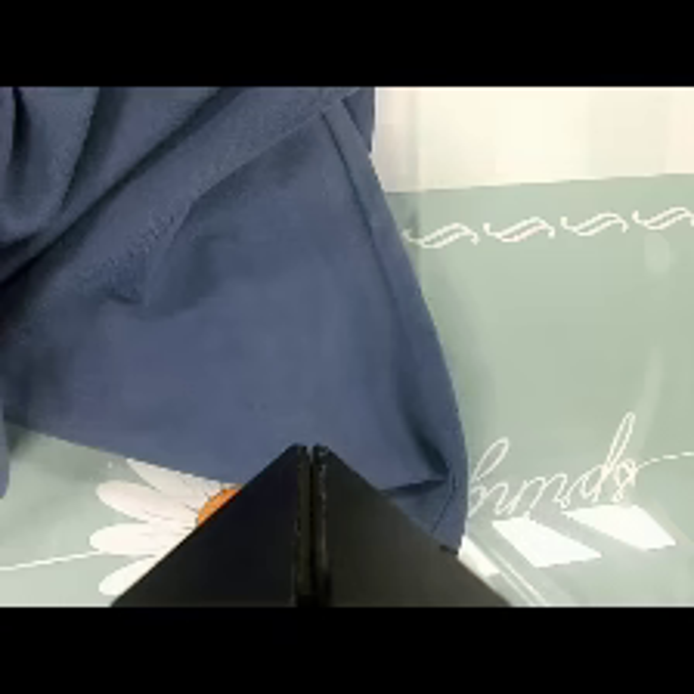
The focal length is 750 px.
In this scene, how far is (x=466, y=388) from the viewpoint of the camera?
323 millimetres

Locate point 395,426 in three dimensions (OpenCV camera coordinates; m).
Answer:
(0.030, 0.029, 0.318)

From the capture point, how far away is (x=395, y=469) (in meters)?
0.32

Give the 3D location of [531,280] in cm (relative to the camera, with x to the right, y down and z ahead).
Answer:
(8.9, -3.4, 31.8)

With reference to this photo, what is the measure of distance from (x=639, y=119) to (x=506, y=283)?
0.290ft

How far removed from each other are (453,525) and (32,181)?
0.734 ft

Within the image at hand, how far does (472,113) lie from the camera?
294mm

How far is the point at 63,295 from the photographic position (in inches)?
10.63

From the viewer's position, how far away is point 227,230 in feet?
0.92

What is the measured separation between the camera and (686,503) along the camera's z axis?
369 mm

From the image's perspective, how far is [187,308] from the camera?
0.28 meters

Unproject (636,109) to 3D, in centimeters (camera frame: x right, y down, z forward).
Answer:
(13.1, -10.4, 31.1)

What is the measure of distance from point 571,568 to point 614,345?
111mm

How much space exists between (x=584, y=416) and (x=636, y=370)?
3.3 cm

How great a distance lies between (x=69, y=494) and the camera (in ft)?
0.94

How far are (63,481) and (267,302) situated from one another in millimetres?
105

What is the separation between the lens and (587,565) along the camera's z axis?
0.36 metres

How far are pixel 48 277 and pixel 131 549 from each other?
11.2 centimetres
